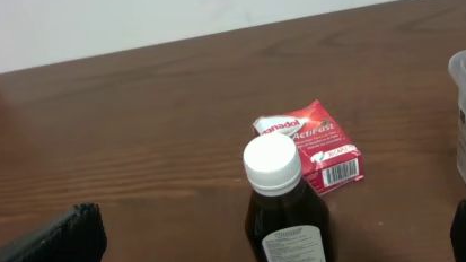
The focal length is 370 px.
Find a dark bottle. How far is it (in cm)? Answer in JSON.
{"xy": [287, 217], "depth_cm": 20.6}
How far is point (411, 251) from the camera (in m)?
0.250
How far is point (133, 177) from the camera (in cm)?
36.6
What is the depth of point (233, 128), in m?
0.403
